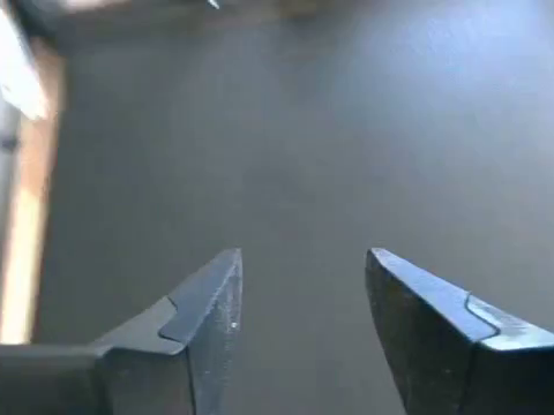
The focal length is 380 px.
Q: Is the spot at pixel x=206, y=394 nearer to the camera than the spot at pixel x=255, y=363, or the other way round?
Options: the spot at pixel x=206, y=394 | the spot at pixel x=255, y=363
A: the spot at pixel x=206, y=394
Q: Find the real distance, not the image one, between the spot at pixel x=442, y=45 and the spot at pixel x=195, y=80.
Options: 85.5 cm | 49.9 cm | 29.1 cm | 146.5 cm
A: 29.1 cm
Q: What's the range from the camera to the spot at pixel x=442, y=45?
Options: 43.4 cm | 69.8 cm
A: 43.4 cm
